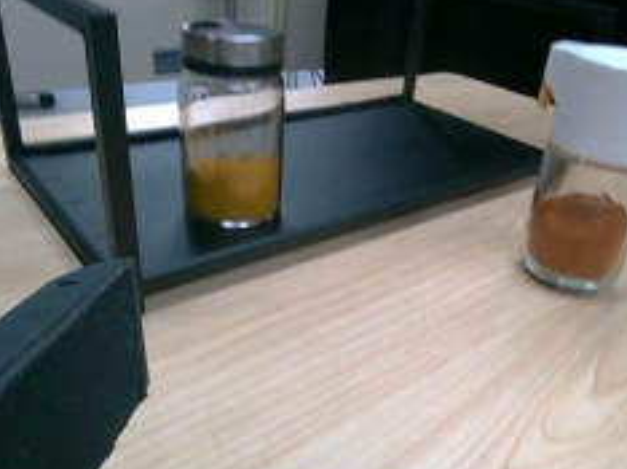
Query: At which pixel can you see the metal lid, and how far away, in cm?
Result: (231, 46), 33.5 centimetres
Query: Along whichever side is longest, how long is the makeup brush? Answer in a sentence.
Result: There isn't a makeup brush in this view.
